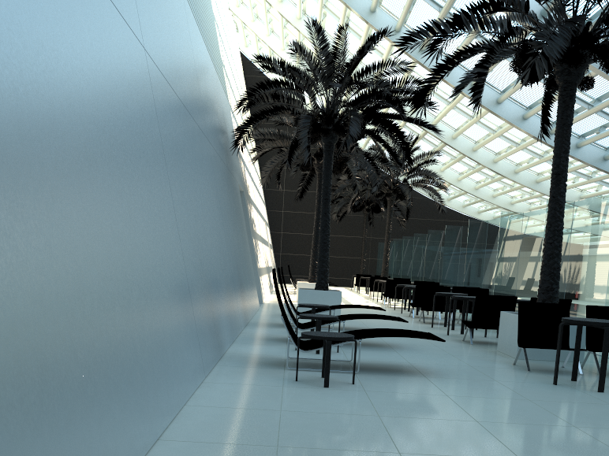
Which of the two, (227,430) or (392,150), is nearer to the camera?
(227,430)

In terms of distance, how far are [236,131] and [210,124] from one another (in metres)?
4.30

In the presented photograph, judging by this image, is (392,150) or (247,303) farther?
(392,150)

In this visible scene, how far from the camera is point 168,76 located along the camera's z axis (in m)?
8.44

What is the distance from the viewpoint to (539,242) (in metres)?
14.7

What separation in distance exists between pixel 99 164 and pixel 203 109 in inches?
312

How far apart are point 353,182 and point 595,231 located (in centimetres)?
1254

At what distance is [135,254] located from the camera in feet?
15.9

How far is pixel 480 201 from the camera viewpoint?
121 ft

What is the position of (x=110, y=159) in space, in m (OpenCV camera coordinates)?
(-1.29, -0.45, 4.69)

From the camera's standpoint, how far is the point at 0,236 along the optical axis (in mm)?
2647

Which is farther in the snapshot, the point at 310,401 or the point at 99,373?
the point at 310,401

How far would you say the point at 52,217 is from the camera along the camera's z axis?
3.29 metres

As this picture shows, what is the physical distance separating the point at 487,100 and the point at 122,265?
19814mm

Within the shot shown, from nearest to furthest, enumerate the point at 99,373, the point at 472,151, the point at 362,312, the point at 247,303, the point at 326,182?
the point at 99,373 < the point at 247,303 < the point at 326,182 < the point at 362,312 < the point at 472,151

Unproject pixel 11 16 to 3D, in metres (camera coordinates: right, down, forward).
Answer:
(-1.34, -0.95, 3.35)

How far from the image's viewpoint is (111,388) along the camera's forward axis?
363 cm

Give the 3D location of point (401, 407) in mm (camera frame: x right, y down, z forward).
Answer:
(873, 1588, 5977)

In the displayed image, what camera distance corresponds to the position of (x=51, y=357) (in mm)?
2880

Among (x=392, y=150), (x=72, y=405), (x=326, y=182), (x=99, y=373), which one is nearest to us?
(x=72, y=405)

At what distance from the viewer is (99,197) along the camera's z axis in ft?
13.9

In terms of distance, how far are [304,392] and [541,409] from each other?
222cm

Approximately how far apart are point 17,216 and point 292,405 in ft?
11.4
